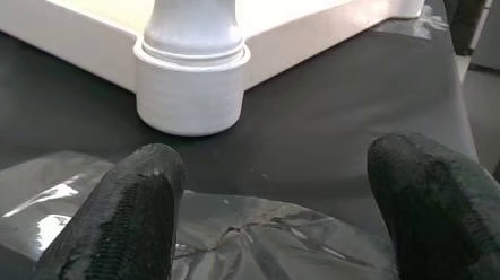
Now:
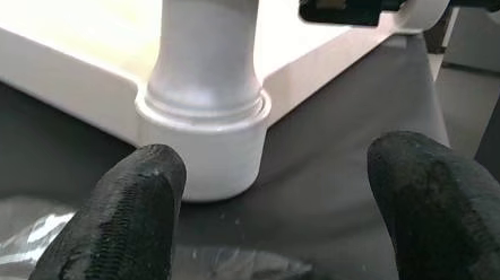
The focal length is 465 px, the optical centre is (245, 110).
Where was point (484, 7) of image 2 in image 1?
moved
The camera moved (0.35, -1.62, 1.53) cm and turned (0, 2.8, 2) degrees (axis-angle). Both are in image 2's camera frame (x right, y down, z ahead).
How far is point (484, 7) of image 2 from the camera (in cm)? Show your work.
Same point in image 1: it moved, so can't triangulate
Estimated depth ≈ 15.9 cm
